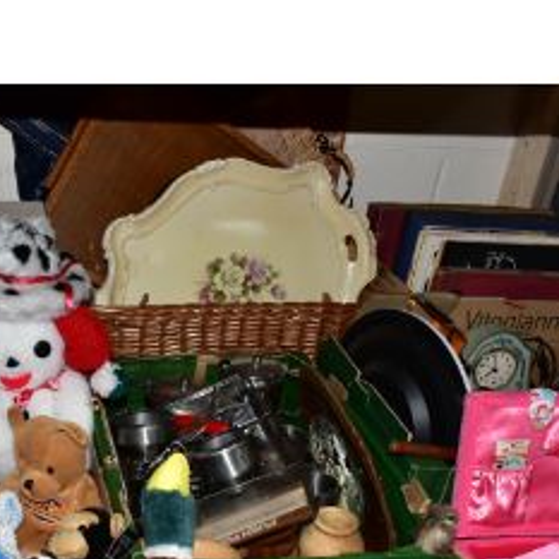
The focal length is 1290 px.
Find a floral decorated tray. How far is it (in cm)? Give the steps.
Location: (241, 241)
Edge pixels: (104, 248), (368, 231)
Size in the image = √((368 − 104)² + (248 − 231)²) = 265 px
Physical size ≈ 43.1 cm
Distance = focal length × physical size / size in the image = 1290 × 43.1 / 265 = 209.8 cm
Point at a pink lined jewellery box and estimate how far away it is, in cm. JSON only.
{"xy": [529, 517], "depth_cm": 178.7}
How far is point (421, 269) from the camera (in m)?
2.157
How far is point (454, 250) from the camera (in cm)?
211.6
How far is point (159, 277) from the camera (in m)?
2.083
